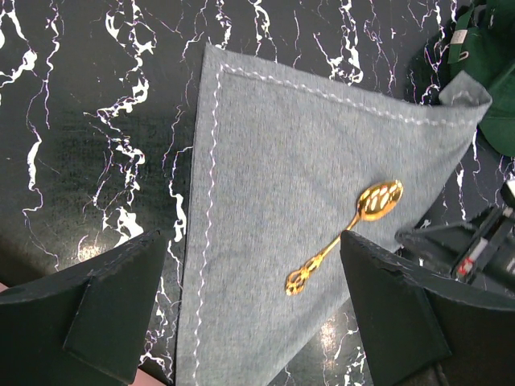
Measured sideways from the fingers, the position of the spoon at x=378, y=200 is 0.16 m to the right.
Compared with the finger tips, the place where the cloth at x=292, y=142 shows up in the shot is higher.
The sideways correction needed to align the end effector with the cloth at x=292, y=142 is 0.04 m to the right.
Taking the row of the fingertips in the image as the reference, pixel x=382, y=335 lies below it.
